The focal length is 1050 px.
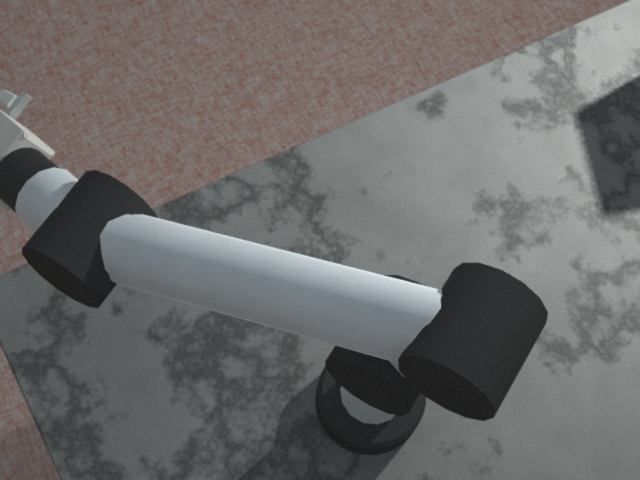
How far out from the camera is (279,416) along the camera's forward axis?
0.989 m

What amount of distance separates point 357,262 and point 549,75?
0.320 meters

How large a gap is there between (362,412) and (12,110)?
1.364ft

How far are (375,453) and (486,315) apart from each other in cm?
29.4

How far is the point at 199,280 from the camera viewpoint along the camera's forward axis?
0.798 meters

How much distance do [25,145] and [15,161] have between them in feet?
0.082

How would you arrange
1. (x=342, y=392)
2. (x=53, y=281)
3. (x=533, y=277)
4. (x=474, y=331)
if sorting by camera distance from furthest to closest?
(x=533, y=277), (x=342, y=392), (x=53, y=281), (x=474, y=331)

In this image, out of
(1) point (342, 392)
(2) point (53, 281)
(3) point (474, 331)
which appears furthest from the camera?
(1) point (342, 392)

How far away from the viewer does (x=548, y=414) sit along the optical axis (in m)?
1.010

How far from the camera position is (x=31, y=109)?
2148 mm

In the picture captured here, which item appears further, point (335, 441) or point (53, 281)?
point (335, 441)

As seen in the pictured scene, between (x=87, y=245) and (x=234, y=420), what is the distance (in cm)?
25.2

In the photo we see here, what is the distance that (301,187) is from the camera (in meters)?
1.091

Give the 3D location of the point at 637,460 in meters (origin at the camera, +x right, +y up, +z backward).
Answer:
(0.300, -0.209, -0.998)

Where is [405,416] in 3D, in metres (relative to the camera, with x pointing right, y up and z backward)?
(0.078, -0.161, -0.963)

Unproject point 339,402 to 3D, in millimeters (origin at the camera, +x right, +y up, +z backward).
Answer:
(18, -148, -963)

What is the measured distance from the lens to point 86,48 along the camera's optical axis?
7.279ft

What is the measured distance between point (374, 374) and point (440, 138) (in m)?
0.402

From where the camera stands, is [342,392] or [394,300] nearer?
[394,300]

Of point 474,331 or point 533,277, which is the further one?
point 533,277

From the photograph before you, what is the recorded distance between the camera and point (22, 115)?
2141 mm

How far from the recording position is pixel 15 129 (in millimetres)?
917

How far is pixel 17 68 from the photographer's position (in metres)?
2.186
